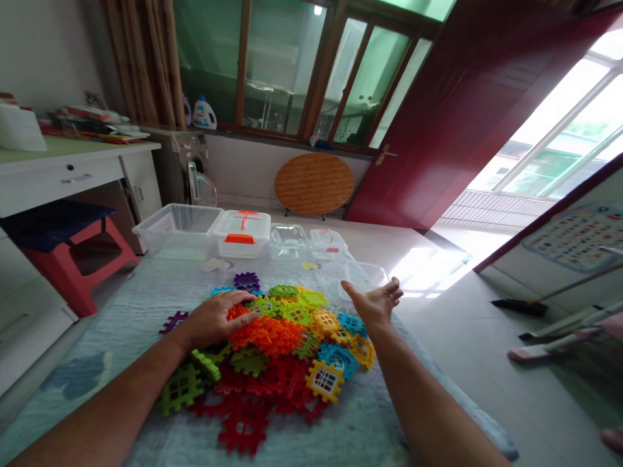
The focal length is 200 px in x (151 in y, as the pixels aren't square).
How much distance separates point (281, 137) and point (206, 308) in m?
2.11

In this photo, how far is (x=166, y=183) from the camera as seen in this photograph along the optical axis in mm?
1209

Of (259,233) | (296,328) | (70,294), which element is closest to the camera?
(296,328)

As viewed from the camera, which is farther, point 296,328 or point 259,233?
point 259,233

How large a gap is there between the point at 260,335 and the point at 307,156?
1.92m

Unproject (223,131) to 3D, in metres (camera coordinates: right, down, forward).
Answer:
(-0.778, -1.206, 1.690)

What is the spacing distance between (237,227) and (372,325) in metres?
0.43

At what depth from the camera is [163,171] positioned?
3.839 feet

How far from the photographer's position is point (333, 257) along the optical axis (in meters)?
0.67

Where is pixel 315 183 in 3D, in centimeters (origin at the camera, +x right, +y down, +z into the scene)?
(2.7, -65.6, 197.8)

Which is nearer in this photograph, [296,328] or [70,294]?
[296,328]

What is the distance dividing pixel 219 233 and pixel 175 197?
1096mm

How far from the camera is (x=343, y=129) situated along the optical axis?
7.035 feet

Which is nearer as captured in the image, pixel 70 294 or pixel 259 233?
pixel 259 233

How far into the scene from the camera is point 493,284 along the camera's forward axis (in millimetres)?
1923

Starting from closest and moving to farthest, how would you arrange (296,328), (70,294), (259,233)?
(296,328)
(259,233)
(70,294)

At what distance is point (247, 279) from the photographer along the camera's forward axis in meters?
0.48

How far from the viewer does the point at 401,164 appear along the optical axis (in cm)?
201.9

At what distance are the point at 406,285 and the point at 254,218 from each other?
3621 mm

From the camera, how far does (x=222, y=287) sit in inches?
17.27

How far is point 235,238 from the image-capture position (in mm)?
481

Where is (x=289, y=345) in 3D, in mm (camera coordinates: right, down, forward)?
(-35, 228, 312)

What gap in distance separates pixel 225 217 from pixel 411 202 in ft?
7.79
